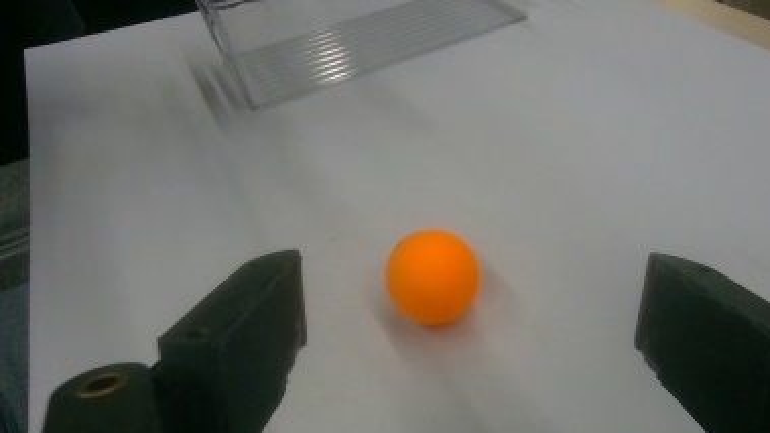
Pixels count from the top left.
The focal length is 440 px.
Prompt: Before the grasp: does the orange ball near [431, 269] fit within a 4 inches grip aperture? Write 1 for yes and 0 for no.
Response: 1

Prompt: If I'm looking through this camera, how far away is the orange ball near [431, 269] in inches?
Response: About 7 inches.

